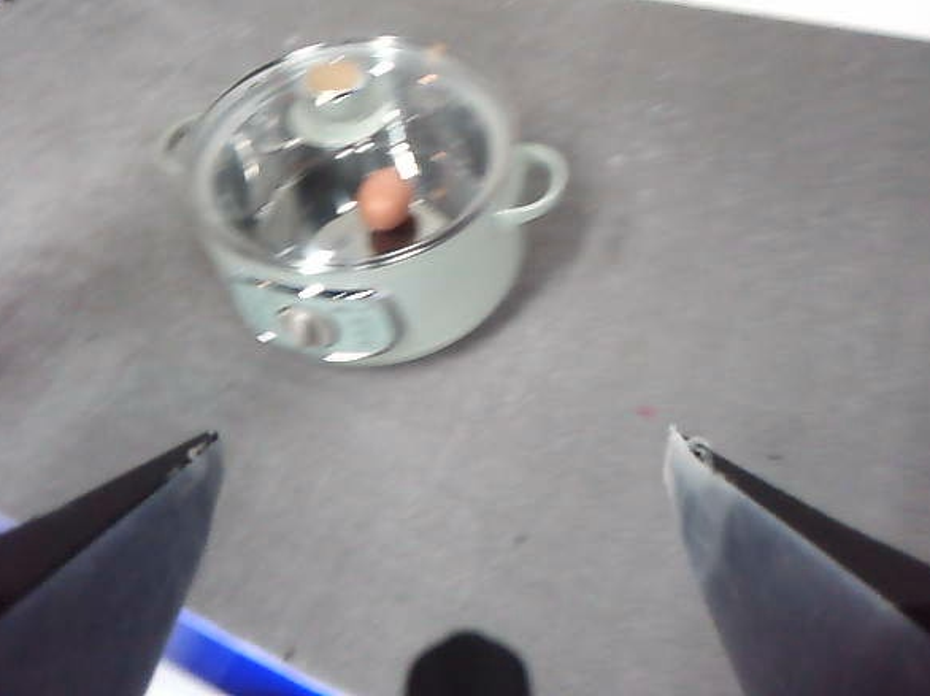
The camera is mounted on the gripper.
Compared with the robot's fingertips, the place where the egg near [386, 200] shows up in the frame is higher.
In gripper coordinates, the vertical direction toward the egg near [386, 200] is down.
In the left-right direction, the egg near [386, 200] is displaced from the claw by 5.5 cm left.
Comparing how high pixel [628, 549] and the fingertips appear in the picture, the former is lower.
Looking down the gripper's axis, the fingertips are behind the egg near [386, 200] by 43.3 cm.
